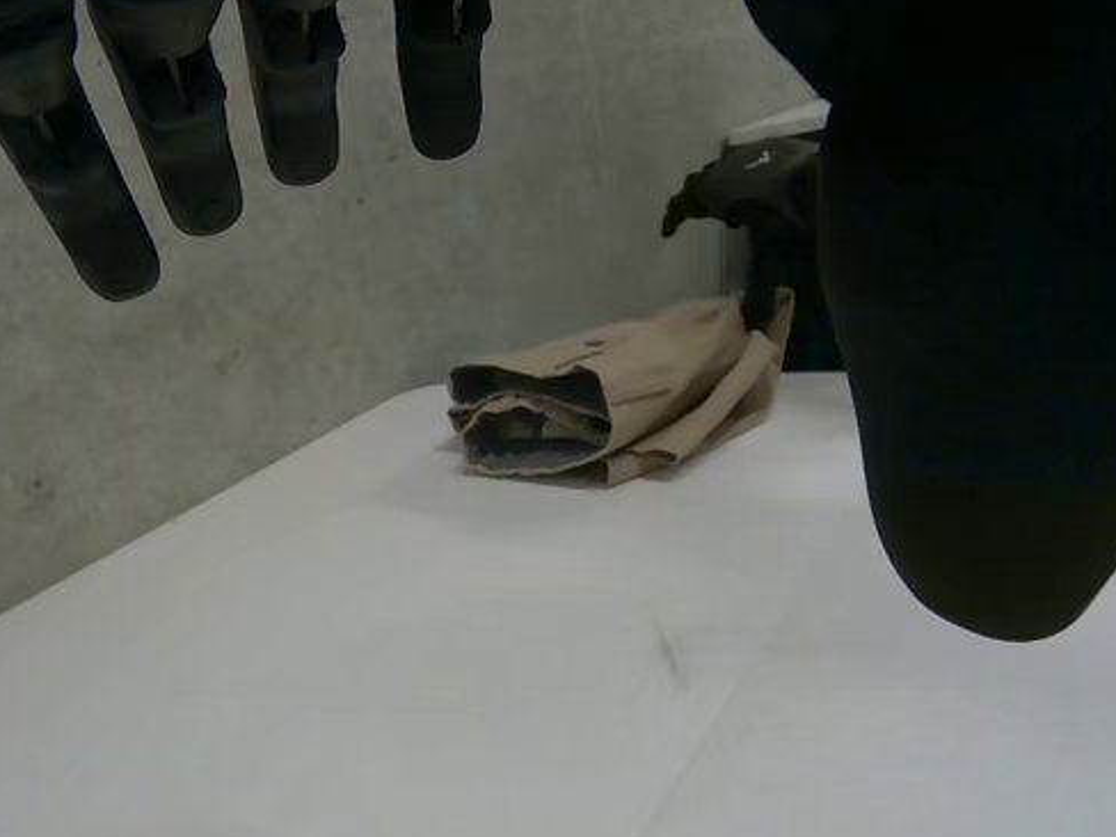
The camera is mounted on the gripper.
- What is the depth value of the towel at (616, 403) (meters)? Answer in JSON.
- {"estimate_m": 0.593}
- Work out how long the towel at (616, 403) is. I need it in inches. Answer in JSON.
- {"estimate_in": 9.7}
